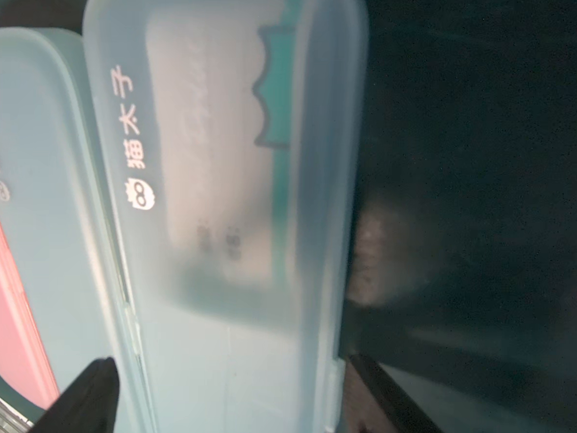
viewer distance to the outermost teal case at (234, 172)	8cm.
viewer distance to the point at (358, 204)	9cm.
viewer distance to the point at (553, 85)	7cm.
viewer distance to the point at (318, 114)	7cm.
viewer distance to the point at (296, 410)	11cm.
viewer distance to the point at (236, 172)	8cm.
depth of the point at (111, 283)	12cm.
